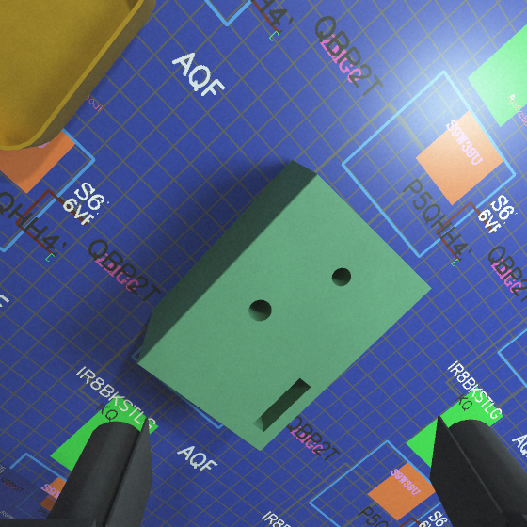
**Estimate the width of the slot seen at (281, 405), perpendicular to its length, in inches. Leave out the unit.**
0.3

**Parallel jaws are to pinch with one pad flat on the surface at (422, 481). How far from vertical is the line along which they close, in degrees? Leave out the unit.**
0

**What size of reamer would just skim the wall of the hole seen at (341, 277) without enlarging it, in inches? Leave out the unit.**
0.4

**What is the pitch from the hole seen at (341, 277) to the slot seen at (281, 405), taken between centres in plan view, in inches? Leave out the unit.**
3.2

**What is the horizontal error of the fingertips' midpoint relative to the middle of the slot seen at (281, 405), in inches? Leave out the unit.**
3.0

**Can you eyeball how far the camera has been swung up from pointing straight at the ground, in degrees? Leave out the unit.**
19

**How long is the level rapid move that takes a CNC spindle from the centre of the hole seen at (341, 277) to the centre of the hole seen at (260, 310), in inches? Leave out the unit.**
1.8

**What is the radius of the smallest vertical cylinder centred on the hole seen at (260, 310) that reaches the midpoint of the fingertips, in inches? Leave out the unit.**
0.6

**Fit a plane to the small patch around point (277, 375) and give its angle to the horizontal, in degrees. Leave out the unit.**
0

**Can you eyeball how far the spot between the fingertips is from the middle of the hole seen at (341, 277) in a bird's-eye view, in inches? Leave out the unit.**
1.8

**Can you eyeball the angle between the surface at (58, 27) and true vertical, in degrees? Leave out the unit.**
90

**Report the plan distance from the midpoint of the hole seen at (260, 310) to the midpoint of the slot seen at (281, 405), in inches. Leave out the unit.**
2.3

